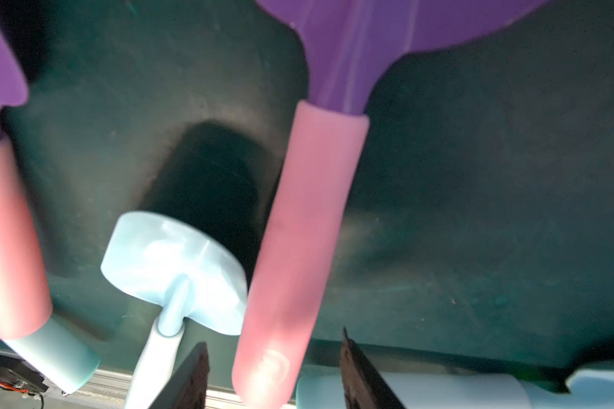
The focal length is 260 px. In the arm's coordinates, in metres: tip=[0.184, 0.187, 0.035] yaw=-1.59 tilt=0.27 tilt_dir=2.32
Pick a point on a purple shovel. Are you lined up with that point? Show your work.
Purple shovel: pixel (357, 35)
Spot straight below the gripper: (270, 362)
Offset right in the image ≈ 0.013 m
Offset up in the image ≈ 0.093 m
Image right, in the arm's axes = (cos(yaw), sin(yaw)) = (cos(-1.59), sin(-1.59)) = (-0.019, -1.000)
Image up, in the arm's axes = (-sin(yaw), cos(yaw)) = (1.000, -0.019)
Move = offset right × image right + offset up × image up = 0.013 × (-0.019, -1.000) + 0.093 × (1.000, -0.019) = (0.093, -0.015) m
Goal = tip + move = (0.184, 0.187) + (0.093, -0.015) = (0.277, 0.172) m
Length of the move = √(0.093² + (-0.015)²) = 0.094 m
Lined up (within 0.02 m)? 0.094 ≥ 0.02, so no
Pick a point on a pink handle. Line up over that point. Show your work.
Pink handle: pixel (328, 135)
Spot straight below the gripper: (270, 362)
Offset right in the image ≈ 0.011 m
Offset up in the image ≈ 0.076 m
Image right, in the arm's axes = (cos(yaw), sin(yaw)) = (cos(-1.59), sin(-1.59)) = (-0.019, -1.000)
Image up, in the arm's axes = (-sin(yaw), cos(yaw)) = (1.000, -0.019)
Move = offset right × image right + offset up × image up = 0.011 × (-0.019, -1.000) + 0.076 × (1.000, -0.019) = (0.076, -0.012) m
Goal = tip + move = (0.184, 0.187) + (0.076, -0.012) = (0.260, 0.175) m
Length of the move = √(0.076² + (-0.012)²) = 0.077 m
Lined up to begin with (within 0.02 m)? 0.077 ≥ 0.02, so no
